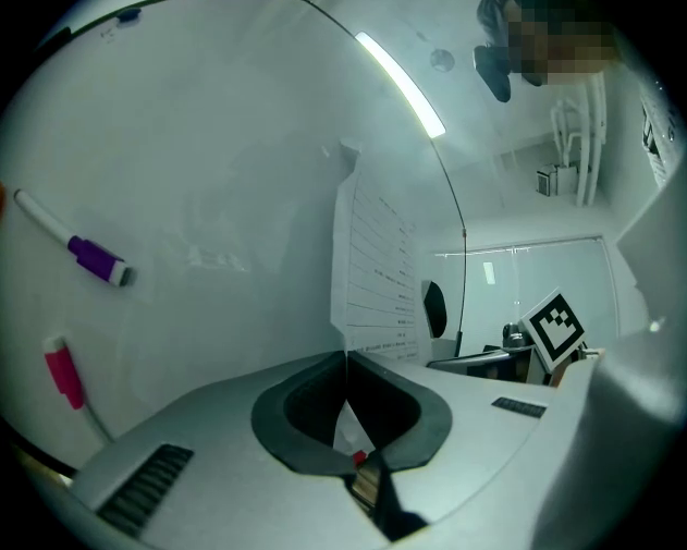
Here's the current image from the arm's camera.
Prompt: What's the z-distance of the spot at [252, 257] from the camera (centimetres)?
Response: 10.9cm

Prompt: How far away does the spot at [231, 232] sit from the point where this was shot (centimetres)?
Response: 9.9cm

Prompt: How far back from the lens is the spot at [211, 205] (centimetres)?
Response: 8.9cm

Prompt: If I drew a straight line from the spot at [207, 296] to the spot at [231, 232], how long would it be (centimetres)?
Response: 4.6cm

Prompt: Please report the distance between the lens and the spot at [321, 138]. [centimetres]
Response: 14.7cm

